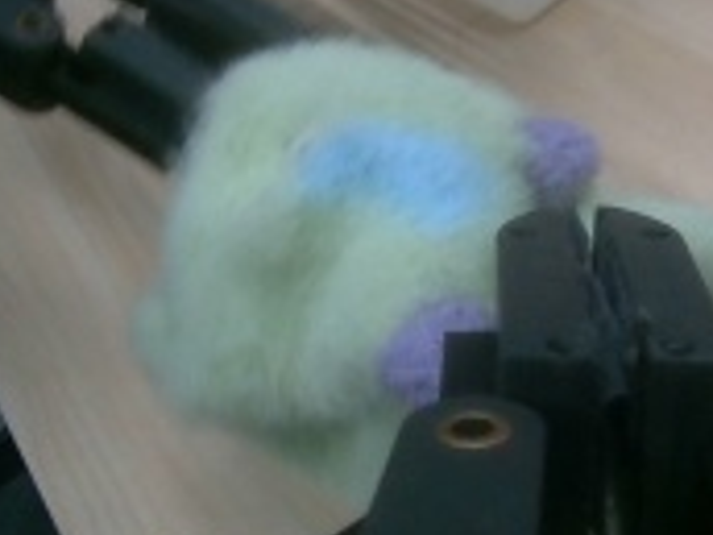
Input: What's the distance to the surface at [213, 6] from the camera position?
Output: around 165 mm
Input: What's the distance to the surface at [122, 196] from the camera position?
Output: around 280 mm
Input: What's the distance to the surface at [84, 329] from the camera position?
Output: around 252 mm
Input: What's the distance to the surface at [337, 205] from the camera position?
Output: around 108 mm
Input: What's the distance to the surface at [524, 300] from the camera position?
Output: around 84 mm
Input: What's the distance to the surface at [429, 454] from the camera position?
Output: around 67 mm
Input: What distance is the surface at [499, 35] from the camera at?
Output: around 256 mm
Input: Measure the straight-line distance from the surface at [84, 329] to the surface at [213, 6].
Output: around 117 mm
